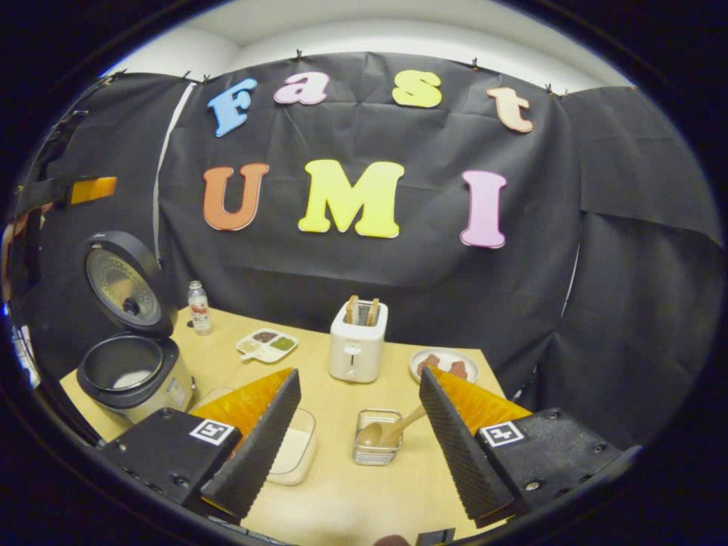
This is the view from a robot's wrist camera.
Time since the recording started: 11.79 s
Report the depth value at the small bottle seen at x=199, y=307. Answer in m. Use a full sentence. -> The z-distance from the camera to the small bottle seen at x=199, y=307 is 0.64 m.
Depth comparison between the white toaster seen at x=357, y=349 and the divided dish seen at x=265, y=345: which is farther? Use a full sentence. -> Of the pair the white toaster seen at x=357, y=349 and the divided dish seen at x=265, y=345, the one farther out is the divided dish.
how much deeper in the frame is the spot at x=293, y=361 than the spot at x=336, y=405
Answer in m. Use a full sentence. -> Compared with the spot at x=336, y=405, the spot at x=293, y=361 is farther from the lens by 0.16 m.
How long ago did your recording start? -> Your recording started 11.79 seconds ago.
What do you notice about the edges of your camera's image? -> The edges are dark and rounded, as in a fisheye view.
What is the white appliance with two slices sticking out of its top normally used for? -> Toasting bread
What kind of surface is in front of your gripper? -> It is a light wood-coloured tabletop.
